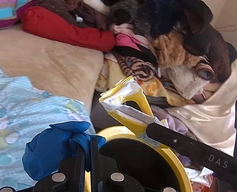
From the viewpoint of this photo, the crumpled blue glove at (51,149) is 117 millimeters away.
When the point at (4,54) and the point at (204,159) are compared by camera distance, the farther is the point at (4,54).
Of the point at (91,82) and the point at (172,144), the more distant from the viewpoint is the point at (91,82).
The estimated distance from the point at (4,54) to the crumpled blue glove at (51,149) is 504 millimeters.
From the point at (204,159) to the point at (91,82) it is 525 millimeters.
